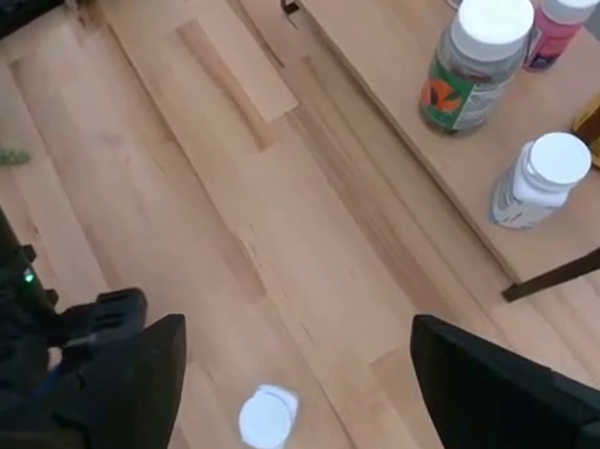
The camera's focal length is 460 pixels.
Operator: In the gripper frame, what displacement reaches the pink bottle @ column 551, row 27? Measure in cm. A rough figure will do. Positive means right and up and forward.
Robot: 23, 10, 32
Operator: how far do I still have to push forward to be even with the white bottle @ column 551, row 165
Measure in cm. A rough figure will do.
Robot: 22
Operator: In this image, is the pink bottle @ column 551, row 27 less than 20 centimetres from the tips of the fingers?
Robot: nope
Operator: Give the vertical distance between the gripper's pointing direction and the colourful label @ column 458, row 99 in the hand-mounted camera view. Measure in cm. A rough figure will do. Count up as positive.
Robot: 4
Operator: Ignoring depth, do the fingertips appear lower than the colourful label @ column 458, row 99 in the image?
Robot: yep
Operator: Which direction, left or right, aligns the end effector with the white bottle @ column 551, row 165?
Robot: right
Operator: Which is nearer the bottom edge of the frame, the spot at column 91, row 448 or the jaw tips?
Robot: the spot at column 91, row 448
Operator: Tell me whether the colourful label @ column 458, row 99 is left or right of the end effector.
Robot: right
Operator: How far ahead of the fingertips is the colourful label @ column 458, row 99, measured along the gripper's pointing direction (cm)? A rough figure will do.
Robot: 29
